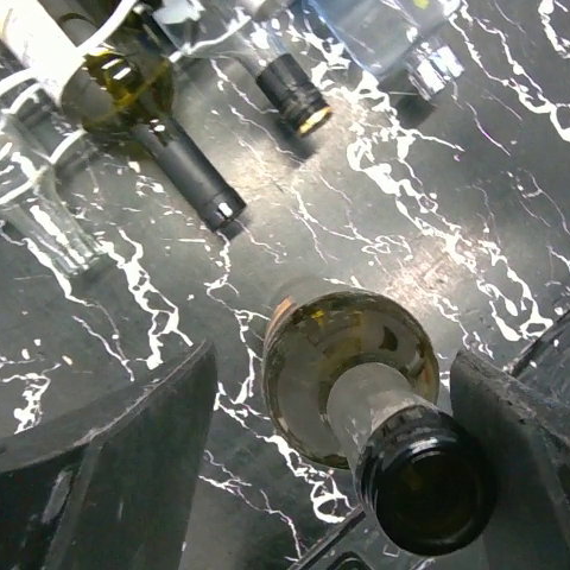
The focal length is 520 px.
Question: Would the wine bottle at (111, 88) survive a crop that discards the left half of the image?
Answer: no

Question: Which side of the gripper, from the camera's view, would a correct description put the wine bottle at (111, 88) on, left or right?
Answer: left

